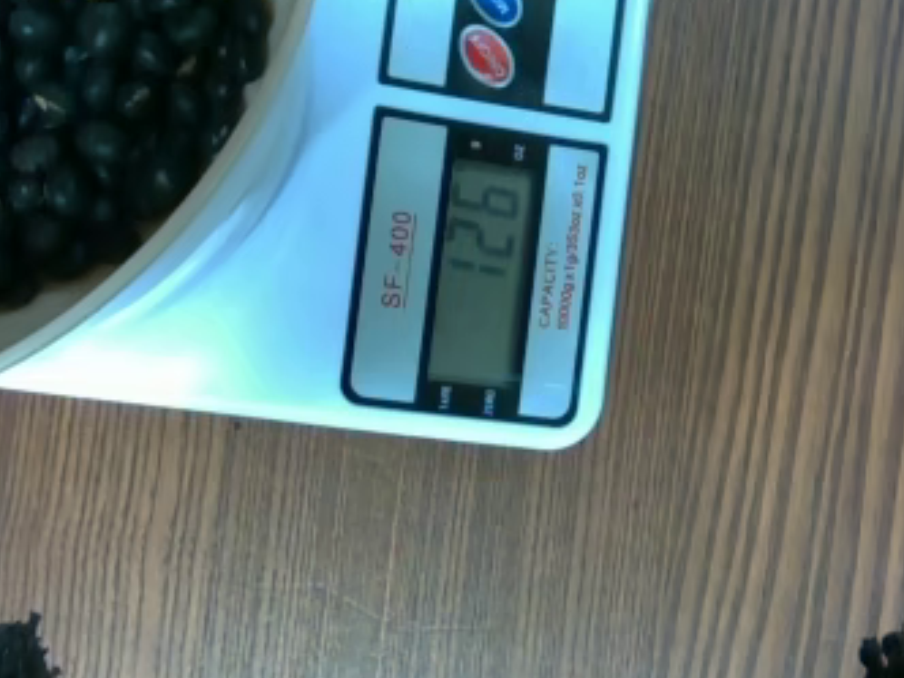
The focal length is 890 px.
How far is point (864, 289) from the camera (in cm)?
22.7
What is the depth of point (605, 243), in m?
0.209
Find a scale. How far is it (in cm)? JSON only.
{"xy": [404, 311], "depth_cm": 20.2}
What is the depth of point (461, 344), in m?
0.204
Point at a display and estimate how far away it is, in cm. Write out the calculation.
Position in the image: (483, 303)
Edges: (473, 385), (494, 163)
Span in the image = √((494 - 473)² + (385 - 163)²) = 223 px
Actual span ≈ 5.2 cm
Depth = focal length × actual span / span in the image = 890 × 5.2 / 223 = 20.8 cm
